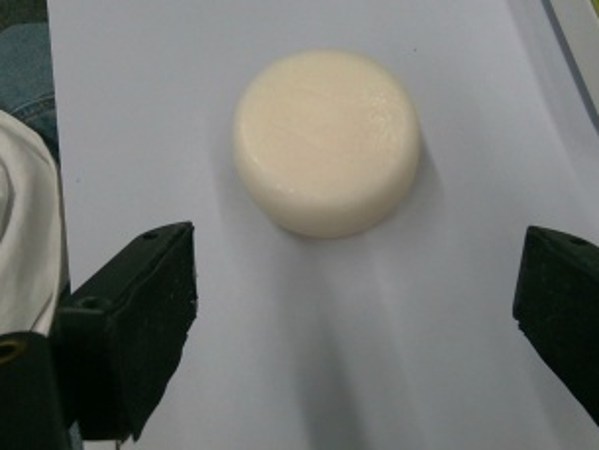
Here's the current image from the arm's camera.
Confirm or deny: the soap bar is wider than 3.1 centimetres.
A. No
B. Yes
B.
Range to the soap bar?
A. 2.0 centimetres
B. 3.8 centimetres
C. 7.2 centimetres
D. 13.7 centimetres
D.
